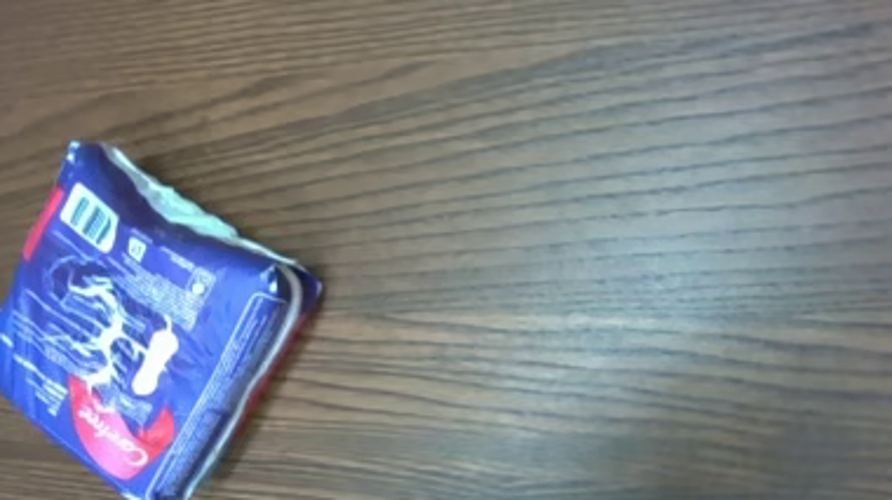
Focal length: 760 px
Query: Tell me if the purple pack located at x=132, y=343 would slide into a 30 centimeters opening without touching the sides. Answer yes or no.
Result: yes
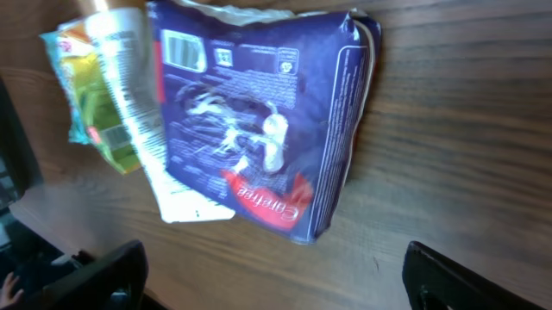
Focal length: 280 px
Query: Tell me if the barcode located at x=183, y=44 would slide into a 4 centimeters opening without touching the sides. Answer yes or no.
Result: yes
